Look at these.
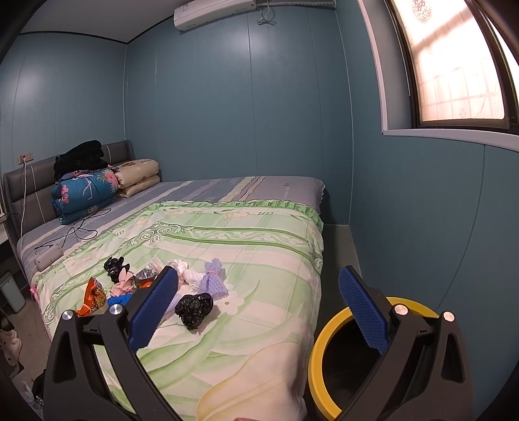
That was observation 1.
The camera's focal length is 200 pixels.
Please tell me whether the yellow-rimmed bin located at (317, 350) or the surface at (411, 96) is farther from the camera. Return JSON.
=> {"estimate": "surface at (411, 96)"}
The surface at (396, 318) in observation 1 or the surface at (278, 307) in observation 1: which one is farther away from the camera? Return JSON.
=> {"estimate": "surface at (278, 307) in observation 1"}
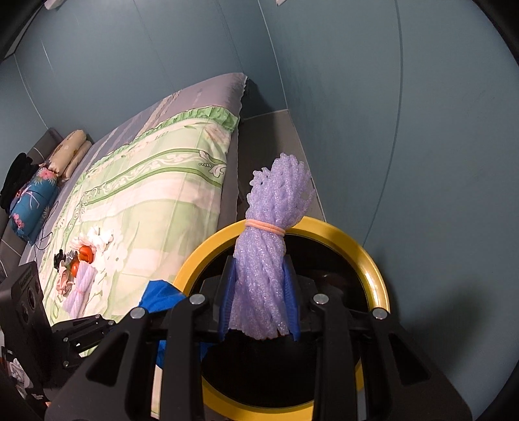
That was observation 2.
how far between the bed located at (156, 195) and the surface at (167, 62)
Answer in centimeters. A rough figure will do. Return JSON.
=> {"estimate_cm": 145}
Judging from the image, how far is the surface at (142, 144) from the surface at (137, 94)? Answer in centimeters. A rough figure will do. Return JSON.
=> {"estimate_cm": 119}
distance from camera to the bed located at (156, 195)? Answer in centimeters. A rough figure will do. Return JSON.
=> {"estimate_cm": 42}
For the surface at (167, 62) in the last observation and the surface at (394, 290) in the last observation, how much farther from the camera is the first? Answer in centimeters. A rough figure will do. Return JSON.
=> {"estimate_cm": 92}
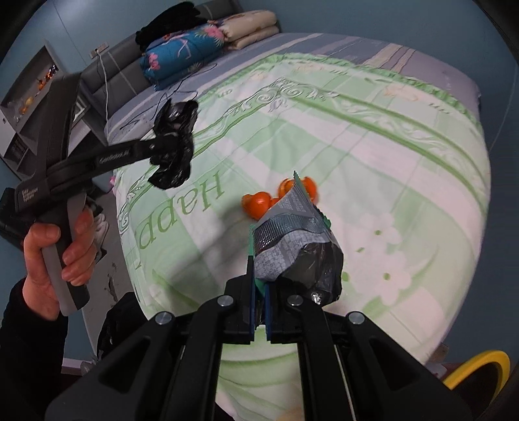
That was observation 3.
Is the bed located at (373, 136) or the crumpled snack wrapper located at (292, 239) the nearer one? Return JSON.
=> {"estimate": "crumpled snack wrapper"}
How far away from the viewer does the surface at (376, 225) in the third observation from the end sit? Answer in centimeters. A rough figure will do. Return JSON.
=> {"estimate_cm": 92}
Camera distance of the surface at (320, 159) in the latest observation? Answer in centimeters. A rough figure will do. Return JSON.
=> {"estimate_cm": 36}
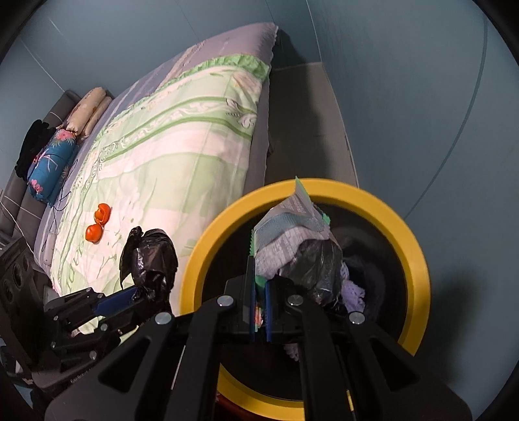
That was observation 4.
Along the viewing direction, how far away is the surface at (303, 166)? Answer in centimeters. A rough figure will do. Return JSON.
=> {"estimate_cm": 88}
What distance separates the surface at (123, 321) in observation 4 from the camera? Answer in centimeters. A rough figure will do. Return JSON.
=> {"estimate_cm": 11}
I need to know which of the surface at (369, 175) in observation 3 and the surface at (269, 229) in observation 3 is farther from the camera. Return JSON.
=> {"estimate": "surface at (369, 175) in observation 3"}
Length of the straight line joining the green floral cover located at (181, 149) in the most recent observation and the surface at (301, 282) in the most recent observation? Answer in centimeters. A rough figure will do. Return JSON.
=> {"estimate_cm": 36}
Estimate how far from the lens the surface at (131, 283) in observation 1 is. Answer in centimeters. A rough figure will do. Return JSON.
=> {"estimate_cm": 42}
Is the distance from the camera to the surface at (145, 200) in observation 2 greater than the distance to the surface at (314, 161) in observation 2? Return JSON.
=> {"estimate": false}
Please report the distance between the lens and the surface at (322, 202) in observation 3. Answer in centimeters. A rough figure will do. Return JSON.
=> {"estimate_cm": 31}
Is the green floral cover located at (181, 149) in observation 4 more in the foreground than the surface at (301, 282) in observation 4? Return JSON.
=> {"estimate": false}
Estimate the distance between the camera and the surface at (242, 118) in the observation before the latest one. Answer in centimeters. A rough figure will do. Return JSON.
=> {"estimate_cm": 51}
